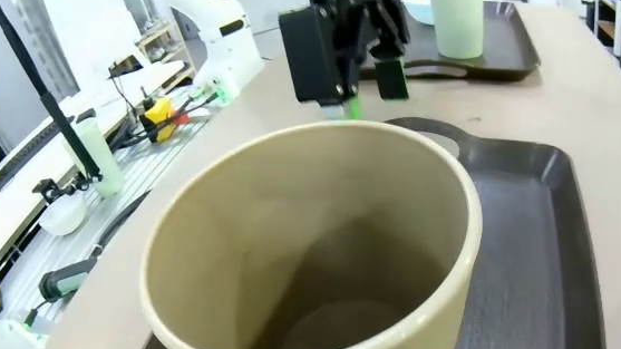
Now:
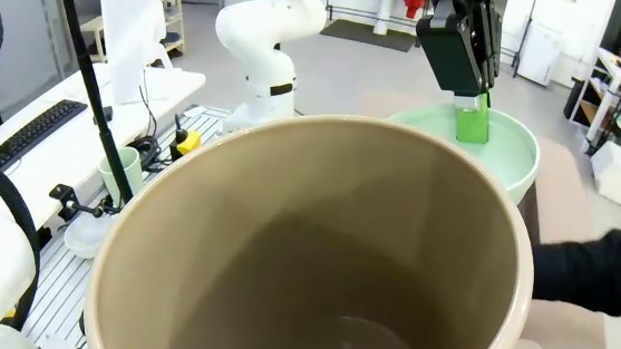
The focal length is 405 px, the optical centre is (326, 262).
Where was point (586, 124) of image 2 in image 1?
[610, 43]
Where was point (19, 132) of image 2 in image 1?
[15, 156]
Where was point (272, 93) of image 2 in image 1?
[223, 33]
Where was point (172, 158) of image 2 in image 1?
[144, 130]
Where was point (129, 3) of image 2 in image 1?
[82, 5]
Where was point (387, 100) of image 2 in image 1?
hidden
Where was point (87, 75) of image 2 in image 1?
[15, 42]
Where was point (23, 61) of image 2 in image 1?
[37, 117]
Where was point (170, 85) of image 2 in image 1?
[147, 76]
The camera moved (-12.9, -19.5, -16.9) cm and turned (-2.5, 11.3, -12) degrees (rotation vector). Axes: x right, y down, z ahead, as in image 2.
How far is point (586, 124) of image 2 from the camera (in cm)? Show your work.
Match in image 1: (610, 43)
Lens distortion: too large to triangulate
Depth by eye ≈ 285.9 cm
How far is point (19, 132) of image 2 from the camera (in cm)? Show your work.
Match in image 1: (15, 156)
Lens distortion: too large to triangulate
Depth by eye ≈ 92.4 cm
